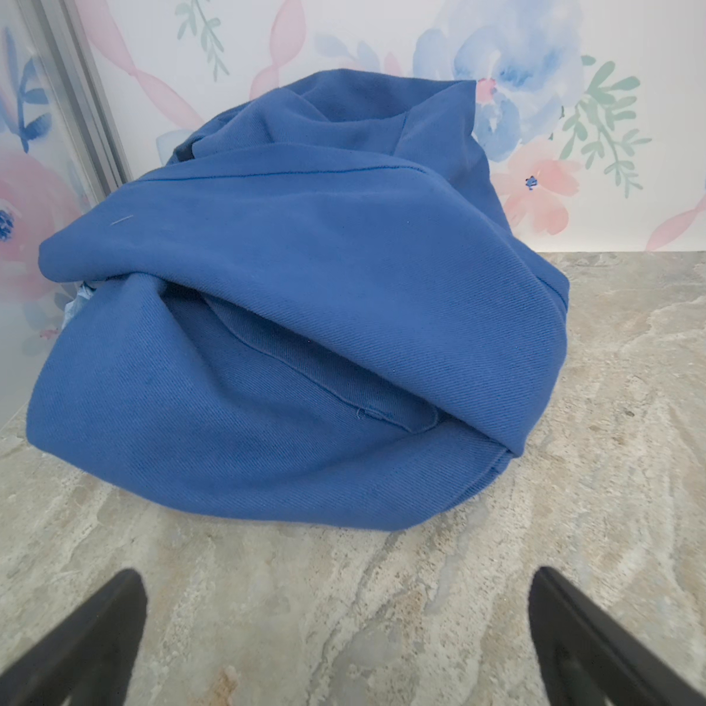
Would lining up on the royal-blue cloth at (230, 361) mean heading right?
no
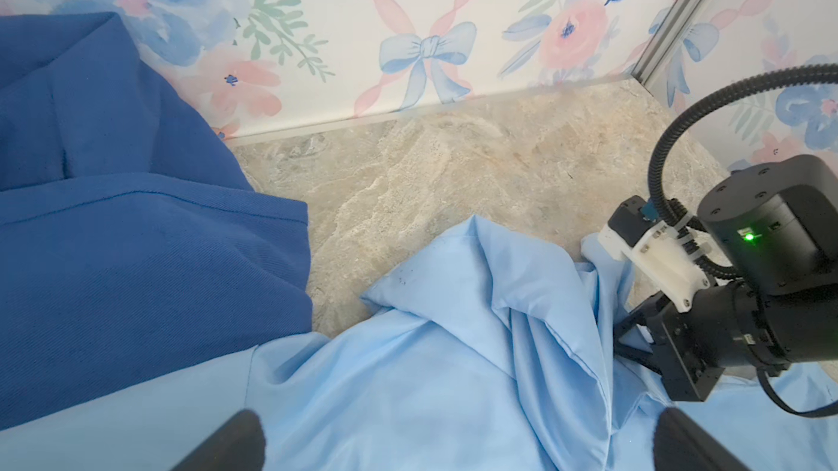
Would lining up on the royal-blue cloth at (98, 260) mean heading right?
no
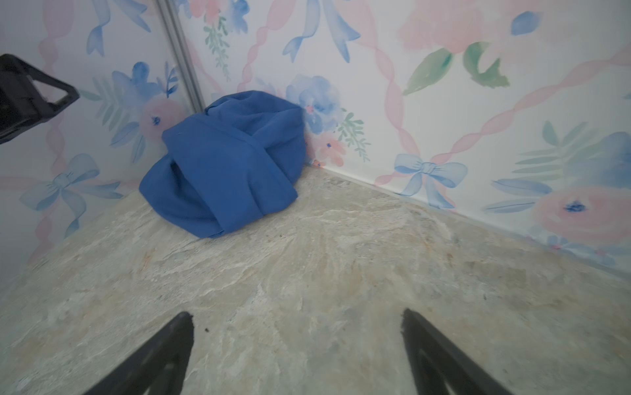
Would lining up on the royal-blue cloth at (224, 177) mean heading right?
no
